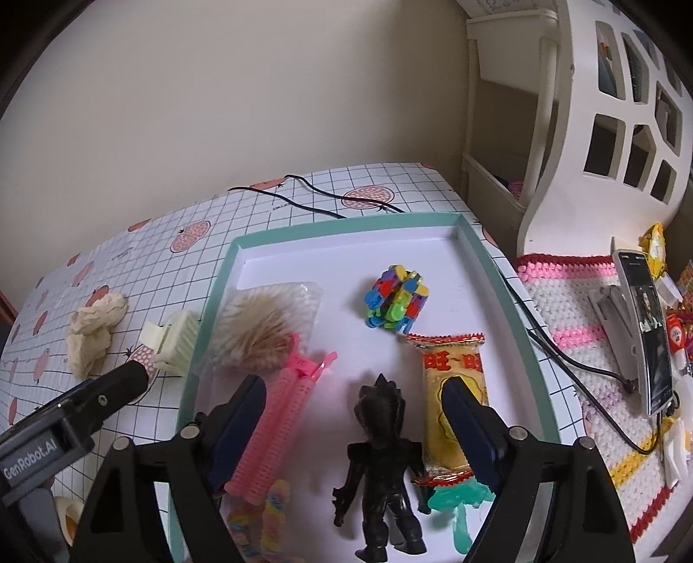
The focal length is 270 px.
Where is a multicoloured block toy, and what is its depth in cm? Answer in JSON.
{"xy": [398, 296], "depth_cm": 17.3}
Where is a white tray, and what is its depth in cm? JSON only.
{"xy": [345, 255], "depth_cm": 25.1}
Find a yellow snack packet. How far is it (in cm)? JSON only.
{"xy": [448, 356], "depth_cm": 14.9}
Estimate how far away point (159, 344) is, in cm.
18.5
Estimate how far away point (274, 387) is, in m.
0.147
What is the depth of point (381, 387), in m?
0.144
